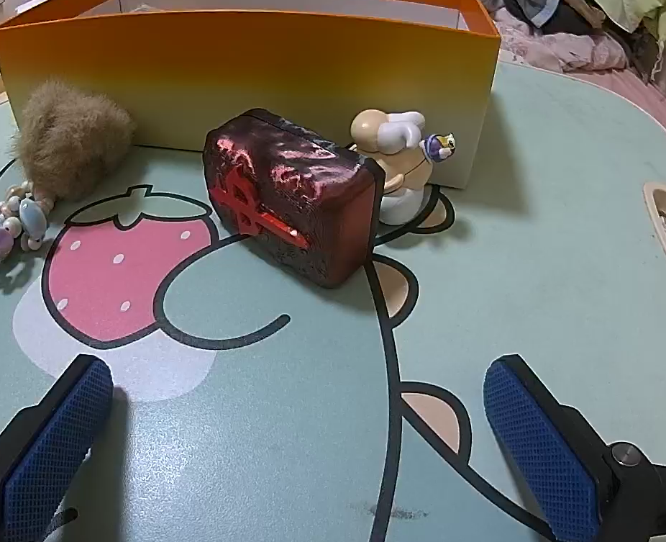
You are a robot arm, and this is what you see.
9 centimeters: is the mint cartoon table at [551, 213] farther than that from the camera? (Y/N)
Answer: Y
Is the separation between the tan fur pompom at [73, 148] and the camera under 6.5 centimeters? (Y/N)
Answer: N
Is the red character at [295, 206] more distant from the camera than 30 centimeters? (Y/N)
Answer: N
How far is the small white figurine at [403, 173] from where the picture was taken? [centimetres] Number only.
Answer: 13.7
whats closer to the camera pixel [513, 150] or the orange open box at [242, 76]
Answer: orange open box at [242, 76]
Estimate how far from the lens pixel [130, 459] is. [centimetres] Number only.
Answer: 9.4
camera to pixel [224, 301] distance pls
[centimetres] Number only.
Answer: 12.9
